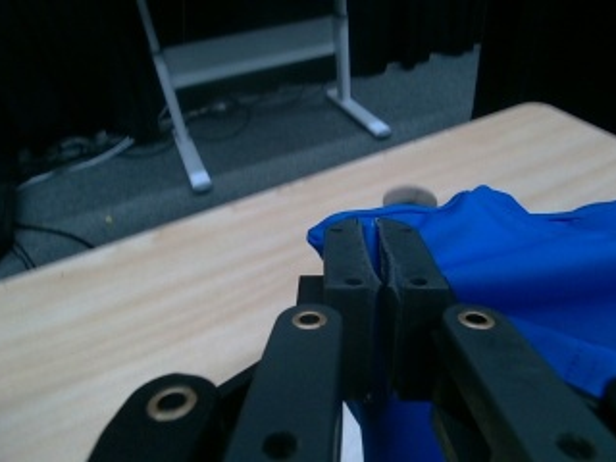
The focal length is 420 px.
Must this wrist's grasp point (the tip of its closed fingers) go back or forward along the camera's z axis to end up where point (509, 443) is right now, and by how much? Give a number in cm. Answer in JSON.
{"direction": "back", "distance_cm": 6.4}

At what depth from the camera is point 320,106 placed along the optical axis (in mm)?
1901

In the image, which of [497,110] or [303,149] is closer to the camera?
[497,110]

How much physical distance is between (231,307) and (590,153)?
0.381 m

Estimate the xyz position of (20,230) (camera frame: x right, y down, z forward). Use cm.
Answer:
(-96.8, -0.4, 143.2)

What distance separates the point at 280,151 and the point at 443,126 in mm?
675

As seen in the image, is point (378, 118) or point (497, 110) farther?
point (378, 118)

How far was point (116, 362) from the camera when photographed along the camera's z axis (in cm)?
28.0

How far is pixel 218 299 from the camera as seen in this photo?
313mm

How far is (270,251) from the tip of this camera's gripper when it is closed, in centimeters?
23.8

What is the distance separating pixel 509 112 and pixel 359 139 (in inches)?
47.38

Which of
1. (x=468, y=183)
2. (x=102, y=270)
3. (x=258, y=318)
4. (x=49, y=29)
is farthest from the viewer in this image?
(x=49, y=29)

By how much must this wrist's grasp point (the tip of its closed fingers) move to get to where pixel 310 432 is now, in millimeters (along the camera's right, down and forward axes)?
(-15, 17, -63)

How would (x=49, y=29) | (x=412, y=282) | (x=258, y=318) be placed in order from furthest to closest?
1. (x=49, y=29)
2. (x=258, y=318)
3. (x=412, y=282)

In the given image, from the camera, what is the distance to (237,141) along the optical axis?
1727 mm

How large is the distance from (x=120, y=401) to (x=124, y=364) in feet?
0.084

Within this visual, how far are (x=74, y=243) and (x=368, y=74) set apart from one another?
5.045ft

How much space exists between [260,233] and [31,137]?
1.764 metres

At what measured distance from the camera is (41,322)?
31.0 cm

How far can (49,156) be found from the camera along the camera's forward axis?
1761 mm

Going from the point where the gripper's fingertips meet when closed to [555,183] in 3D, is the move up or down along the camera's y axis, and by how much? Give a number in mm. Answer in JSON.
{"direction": "up", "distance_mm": 51}

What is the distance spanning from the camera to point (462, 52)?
2.229 metres

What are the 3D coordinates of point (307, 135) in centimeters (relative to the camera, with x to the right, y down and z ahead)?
(-0.2, -39.2, 171.8)

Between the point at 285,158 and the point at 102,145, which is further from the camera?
the point at 102,145

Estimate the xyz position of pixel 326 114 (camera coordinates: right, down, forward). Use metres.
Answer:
(0.083, -0.517, 1.846)

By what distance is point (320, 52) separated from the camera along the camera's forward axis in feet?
5.641

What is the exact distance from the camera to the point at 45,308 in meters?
0.319
